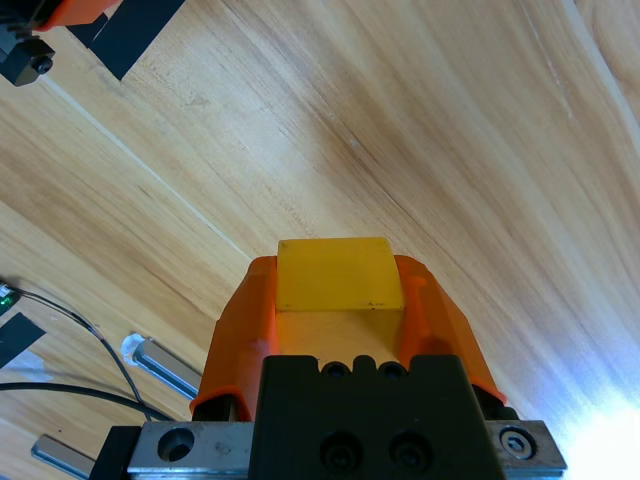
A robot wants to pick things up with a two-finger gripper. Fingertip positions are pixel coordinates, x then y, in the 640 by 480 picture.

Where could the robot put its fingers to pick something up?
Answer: [[87, 334], [111, 323]]

